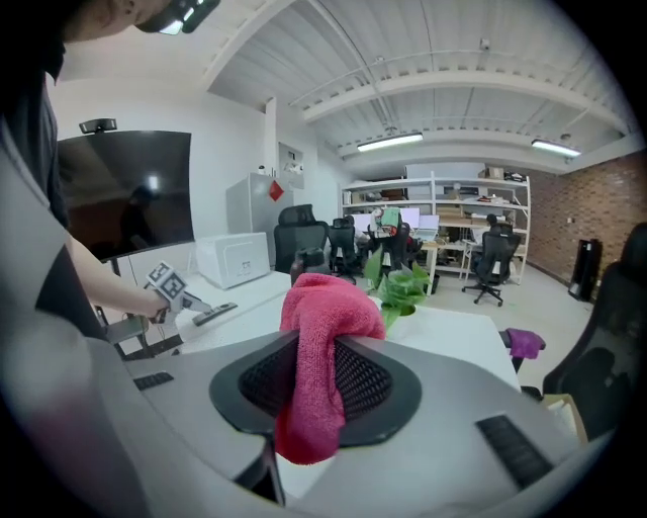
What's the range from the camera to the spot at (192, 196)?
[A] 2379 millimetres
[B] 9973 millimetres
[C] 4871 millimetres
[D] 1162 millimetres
D

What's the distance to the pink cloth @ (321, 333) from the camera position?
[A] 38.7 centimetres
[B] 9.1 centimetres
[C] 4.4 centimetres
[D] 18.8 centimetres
B

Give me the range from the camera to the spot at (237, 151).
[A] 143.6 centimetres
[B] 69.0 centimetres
A

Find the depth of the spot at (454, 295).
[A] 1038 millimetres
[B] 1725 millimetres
B

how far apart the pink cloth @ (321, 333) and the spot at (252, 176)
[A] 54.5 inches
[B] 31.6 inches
A

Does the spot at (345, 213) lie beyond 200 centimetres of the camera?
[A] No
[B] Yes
B

